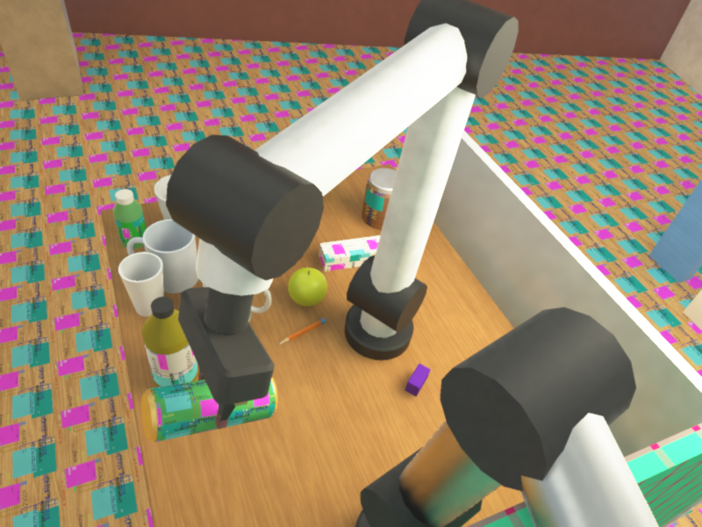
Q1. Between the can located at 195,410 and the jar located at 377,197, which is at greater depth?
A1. The jar.

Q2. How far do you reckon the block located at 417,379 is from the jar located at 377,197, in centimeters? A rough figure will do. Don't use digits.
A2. Forty centimetres.

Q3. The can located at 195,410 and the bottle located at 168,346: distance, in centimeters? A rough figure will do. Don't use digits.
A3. Twenty-six centimetres.

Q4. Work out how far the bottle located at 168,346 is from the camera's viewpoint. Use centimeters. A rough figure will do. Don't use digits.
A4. Seventy-eight centimetres.

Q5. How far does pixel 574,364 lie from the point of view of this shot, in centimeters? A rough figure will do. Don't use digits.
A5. Thirty-seven centimetres.

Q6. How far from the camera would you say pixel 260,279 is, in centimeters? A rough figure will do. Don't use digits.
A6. Forty-nine centimetres.

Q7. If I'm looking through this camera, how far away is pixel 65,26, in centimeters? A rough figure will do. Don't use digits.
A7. Two hundred forty-five centimetres.

